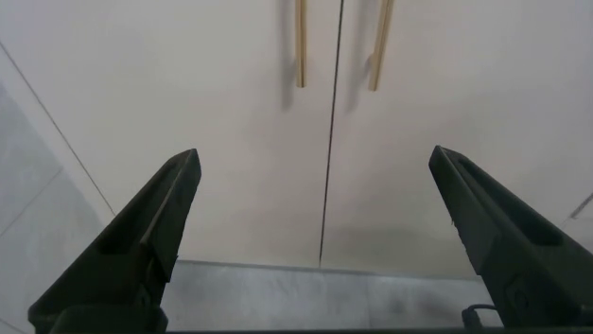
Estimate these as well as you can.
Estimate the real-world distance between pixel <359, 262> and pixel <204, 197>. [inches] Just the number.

14.4

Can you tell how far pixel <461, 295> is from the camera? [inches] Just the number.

30.0

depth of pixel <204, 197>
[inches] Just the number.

21.6

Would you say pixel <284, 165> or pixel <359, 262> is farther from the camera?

pixel <359, 262>

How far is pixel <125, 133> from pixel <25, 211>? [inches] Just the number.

7.6

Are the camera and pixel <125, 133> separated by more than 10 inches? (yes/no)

Yes.

